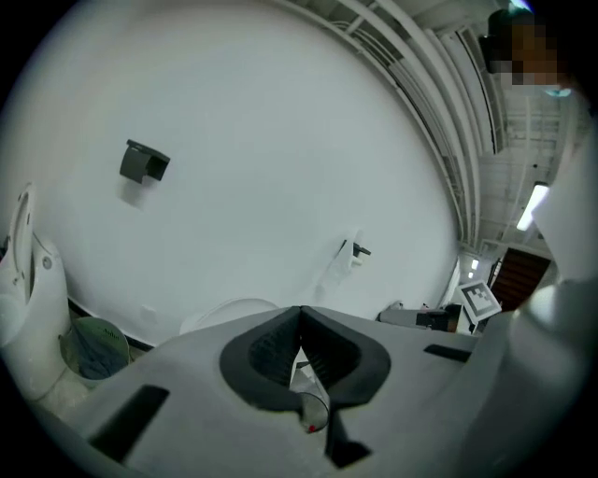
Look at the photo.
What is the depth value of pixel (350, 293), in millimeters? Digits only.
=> 980
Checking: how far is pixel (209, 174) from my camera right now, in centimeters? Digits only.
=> 50.2
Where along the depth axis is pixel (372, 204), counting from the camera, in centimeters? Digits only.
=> 87.3
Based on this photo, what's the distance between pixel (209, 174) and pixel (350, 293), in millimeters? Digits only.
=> 1127
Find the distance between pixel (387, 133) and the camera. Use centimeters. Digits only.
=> 81.4
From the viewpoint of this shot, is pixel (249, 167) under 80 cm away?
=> Yes
